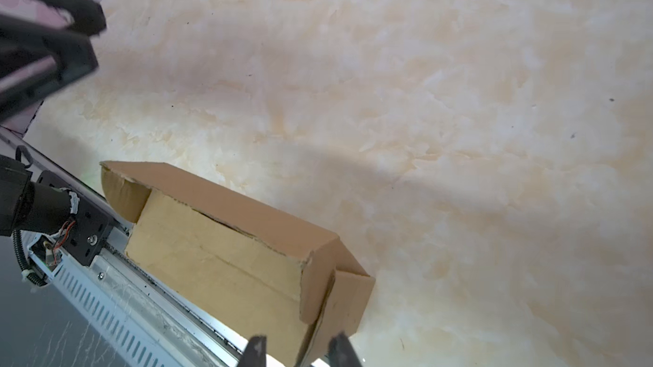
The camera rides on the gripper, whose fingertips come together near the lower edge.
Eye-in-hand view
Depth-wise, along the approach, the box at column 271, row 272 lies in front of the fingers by 78 millimeters.
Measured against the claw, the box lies left.
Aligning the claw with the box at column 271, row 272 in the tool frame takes 15 millimeters left and 43 millimeters down.
